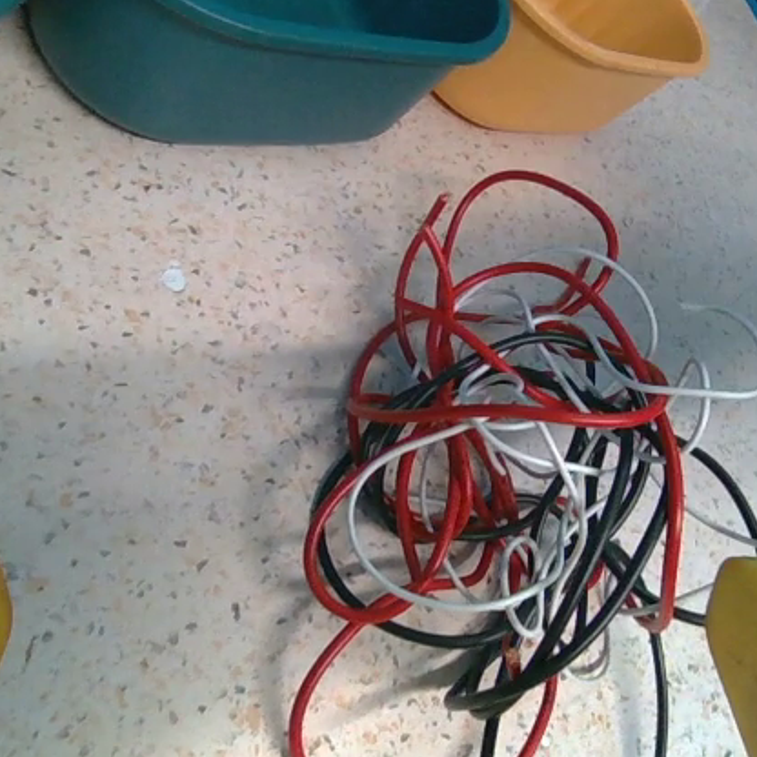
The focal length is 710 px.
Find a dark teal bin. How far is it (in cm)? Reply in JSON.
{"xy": [202, 20], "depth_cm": 16.9}
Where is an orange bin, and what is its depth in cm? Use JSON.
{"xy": [606, 26], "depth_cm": 39.0}
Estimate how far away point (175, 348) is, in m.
0.200
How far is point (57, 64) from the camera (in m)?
0.203
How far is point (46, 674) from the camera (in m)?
0.150
